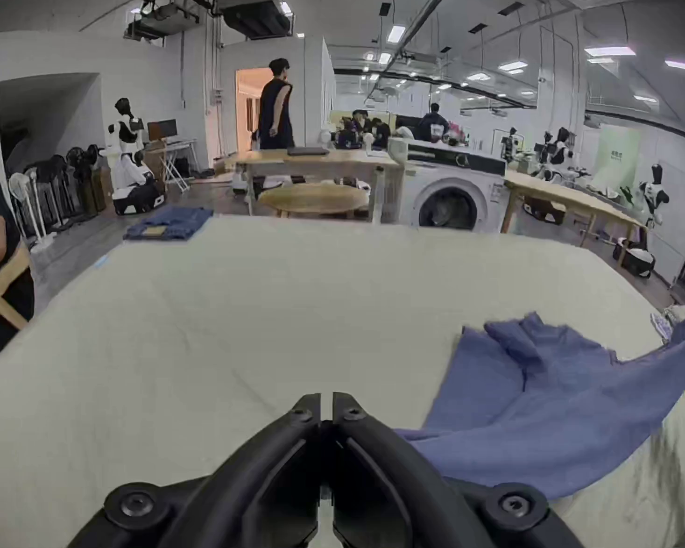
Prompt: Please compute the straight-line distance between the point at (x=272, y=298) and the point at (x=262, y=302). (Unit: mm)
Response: 24 mm

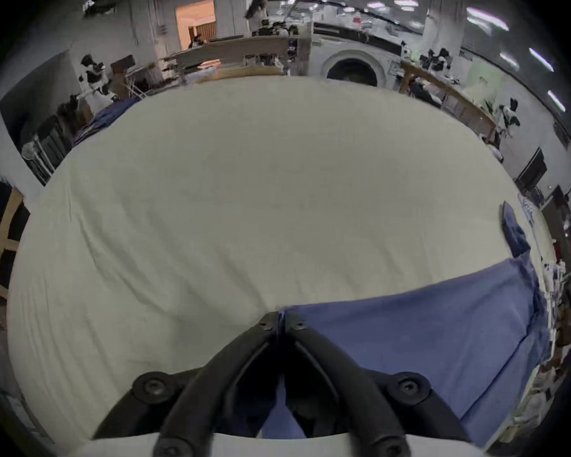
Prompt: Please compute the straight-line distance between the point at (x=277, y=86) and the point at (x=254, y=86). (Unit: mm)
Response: 70 mm

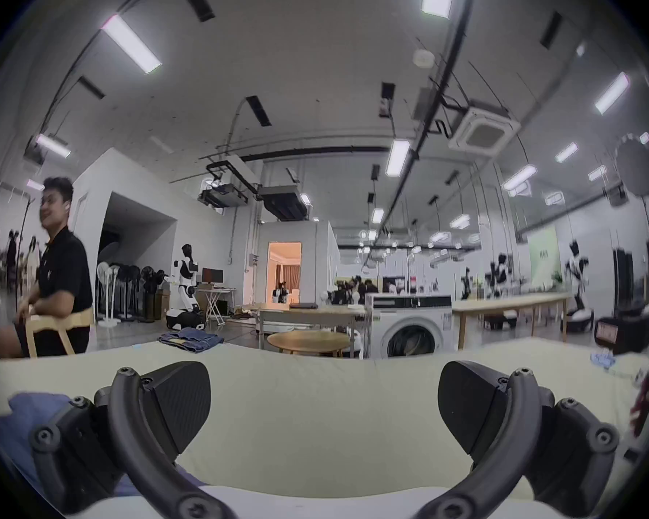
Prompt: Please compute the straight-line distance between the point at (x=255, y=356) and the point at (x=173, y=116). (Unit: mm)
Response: 6598 mm

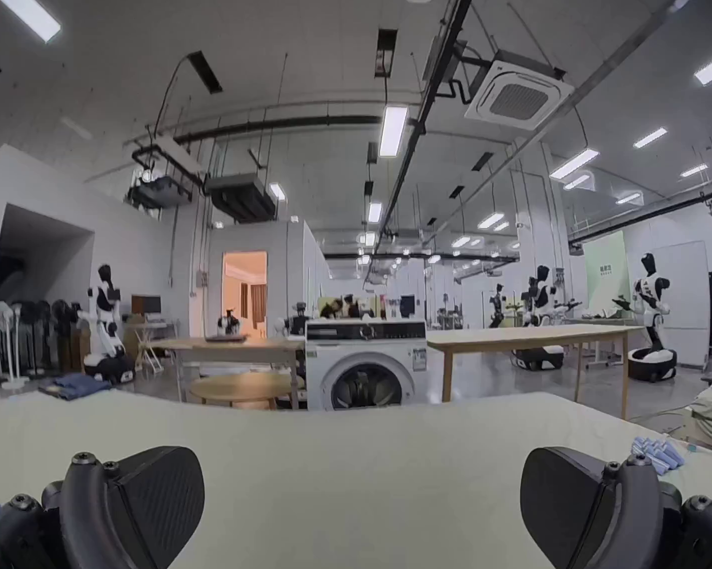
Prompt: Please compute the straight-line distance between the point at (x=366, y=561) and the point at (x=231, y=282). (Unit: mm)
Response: 7375 mm

